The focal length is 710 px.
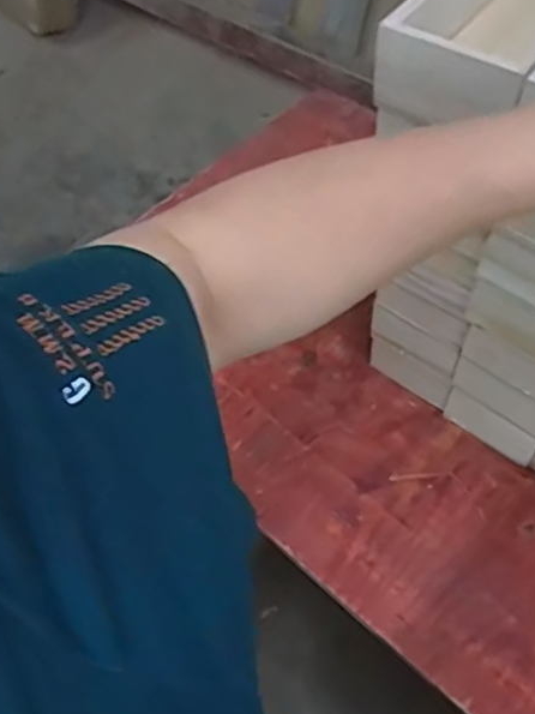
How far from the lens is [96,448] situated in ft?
0.675

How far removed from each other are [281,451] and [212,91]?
53.46 inches

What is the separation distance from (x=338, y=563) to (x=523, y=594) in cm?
17.9

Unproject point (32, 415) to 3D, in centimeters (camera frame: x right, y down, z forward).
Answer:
(-6.2, 1.6, 18.9)

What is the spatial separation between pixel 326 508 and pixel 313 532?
0.096 feet

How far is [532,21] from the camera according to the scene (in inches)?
22.15

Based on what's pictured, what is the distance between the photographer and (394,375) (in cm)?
80.5

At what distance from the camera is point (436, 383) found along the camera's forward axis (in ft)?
2.494

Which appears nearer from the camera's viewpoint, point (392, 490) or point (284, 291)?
point (284, 291)

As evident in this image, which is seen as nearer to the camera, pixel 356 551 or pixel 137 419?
pixel 137 419

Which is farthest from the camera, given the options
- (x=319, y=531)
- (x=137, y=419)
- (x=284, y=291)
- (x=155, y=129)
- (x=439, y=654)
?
(x=155, y=129)

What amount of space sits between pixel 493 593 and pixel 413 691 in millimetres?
385

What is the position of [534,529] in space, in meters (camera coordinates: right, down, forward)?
(0.269, 0.174, 0.718)

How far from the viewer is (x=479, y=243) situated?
1.779 ft

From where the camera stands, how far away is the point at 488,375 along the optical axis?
26.96 inches

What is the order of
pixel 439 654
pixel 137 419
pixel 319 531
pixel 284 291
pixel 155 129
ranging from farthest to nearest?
pixel 155 129, pixel 319 531, pixel 439 654, pixel 284 291, pixel 137 419

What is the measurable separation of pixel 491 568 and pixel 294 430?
0.804 feet

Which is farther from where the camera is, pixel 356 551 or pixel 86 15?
pixel 86 15

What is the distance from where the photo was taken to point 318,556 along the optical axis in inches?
27.94

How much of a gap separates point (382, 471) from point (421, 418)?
0.254 ft

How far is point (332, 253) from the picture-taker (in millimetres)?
320

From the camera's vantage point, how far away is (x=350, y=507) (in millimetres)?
736

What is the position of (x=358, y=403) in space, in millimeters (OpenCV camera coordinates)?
(103, 53, 808)
